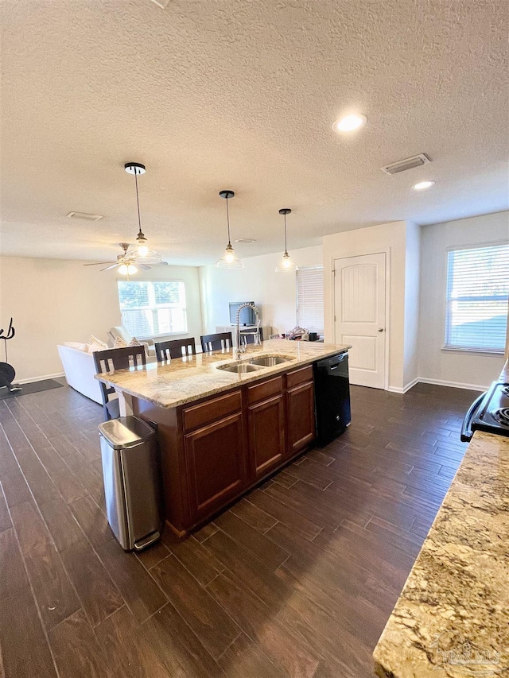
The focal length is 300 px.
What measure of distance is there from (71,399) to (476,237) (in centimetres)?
646

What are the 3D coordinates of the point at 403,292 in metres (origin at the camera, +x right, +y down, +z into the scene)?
(2.08, -0.64, 4.18)

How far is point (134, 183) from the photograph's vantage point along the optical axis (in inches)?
101

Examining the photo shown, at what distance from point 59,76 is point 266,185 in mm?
1706

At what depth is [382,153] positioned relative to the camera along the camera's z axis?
7.11 feet

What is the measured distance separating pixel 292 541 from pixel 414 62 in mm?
2572

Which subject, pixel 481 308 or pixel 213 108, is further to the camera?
pixel 481 308

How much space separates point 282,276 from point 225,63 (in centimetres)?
526

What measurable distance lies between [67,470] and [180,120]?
2931 millimetres

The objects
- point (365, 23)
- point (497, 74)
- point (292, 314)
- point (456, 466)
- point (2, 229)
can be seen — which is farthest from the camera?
point (292, 314)

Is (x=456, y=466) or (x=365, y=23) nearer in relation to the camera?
(x=365, y=23)

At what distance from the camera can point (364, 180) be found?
2.66 m

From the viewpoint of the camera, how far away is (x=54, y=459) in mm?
2916

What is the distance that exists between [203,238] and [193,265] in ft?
12.1

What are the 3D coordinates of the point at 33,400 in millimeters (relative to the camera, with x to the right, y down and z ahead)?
(-3482, 979, 4727)

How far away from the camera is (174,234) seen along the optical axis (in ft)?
14.8

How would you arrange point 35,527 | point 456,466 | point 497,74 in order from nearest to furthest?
point 497,74 < point 35,527 < point 456,466

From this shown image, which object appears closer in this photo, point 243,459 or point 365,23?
point 365,23

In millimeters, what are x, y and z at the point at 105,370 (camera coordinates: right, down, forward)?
(-1465, 313, 2943)

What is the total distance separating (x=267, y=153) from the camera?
212 centimetres

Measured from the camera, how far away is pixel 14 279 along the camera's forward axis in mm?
5785

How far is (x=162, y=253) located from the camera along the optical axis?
20.0 ft

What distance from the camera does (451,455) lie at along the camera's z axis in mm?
2682
